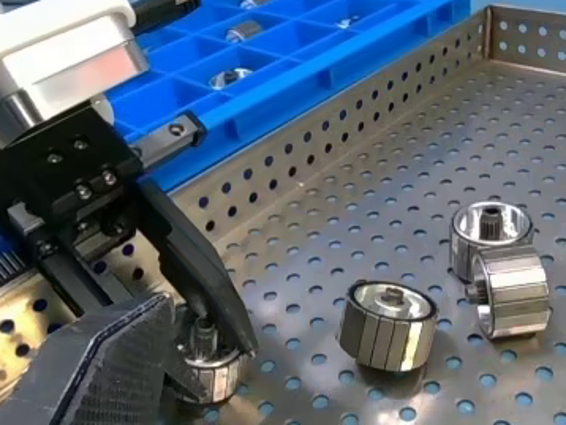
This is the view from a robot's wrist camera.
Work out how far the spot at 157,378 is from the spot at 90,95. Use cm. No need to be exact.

My estimate is 11 cm.

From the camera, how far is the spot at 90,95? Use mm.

Around 182 mm.

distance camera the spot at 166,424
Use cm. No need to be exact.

Close to 23 cm.

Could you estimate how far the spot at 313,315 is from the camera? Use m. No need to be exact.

The spot at 313,315 sits about 0.27 m away.

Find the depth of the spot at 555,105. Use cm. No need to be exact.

39 cm or so.

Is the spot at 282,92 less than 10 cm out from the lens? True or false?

False.

